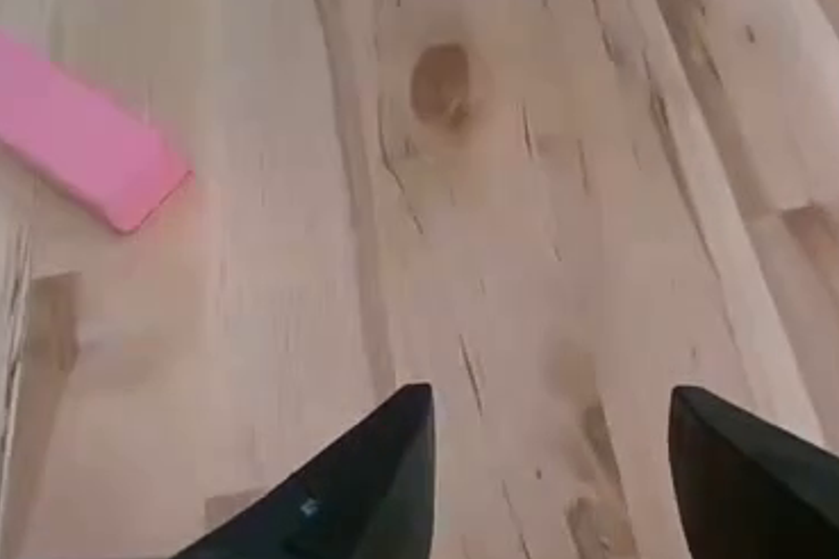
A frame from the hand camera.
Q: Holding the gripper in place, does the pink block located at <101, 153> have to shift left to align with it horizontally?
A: nope
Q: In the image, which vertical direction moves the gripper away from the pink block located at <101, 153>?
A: down
